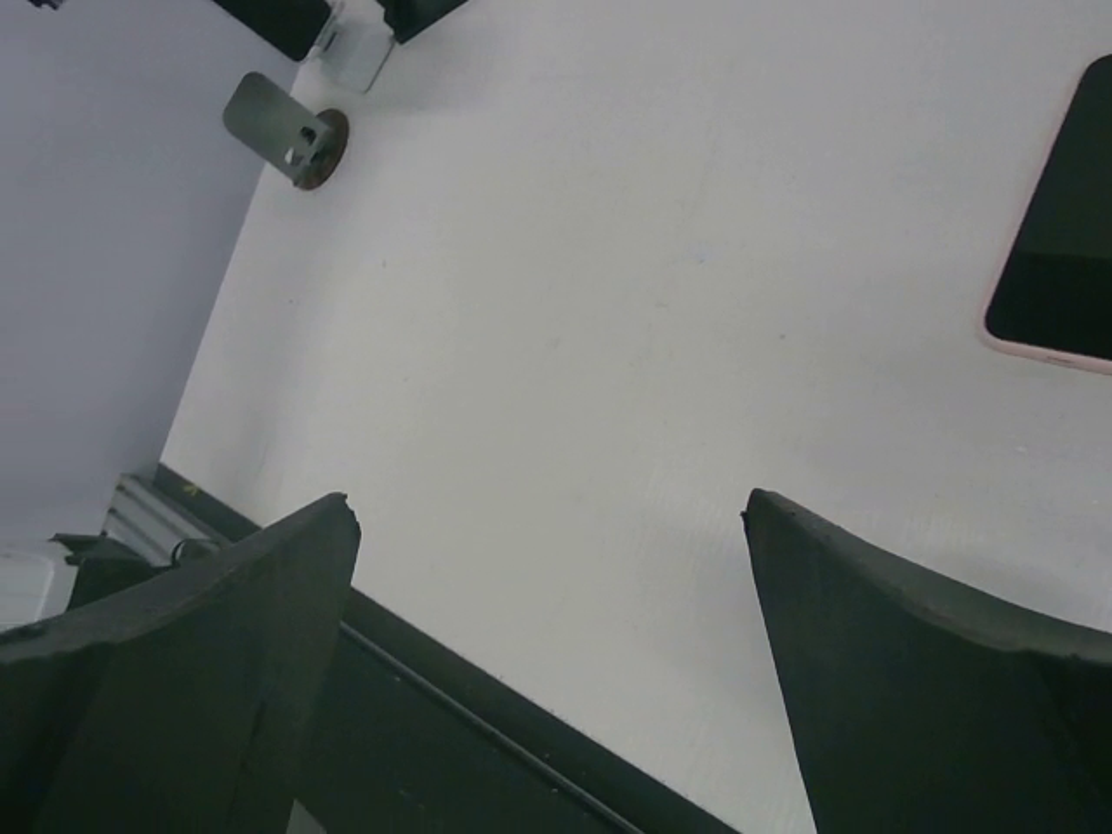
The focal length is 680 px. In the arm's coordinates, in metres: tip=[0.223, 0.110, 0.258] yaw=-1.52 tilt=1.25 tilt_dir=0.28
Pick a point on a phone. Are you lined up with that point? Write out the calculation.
Phone: pixel (1048, 311)
Going straight down, the gripper lands at: (829, 575)
Error right in the picture ≈ 0.113 m
Error up in the picture ≈ 0.112 m
Picture right, in the arm's axes = (cos(yaw), sin(yaw)) = (cos(-1.52), sin(-1.52)) = (0.051, -0.999)
Picture up, in the arm's axes = (-sin(yaw), cos(yaw)) = (0.999, 0.051)
Move = error right * picture right + error up * picture up = 0.113 * (0.051, -0.999) + 0.112 * (0.999, 0.051) = (0.118, -0.107) m
Goal = tip + move = (0.223, 0.110) + (0.118, -0.107) = (0.341, 0.003) m
Distance to move = sqrt(0.118^2 + (-0.107)^2) = 0.159 m
Lined up (within 0.02 m)? 0.159 >= 0.02, so no
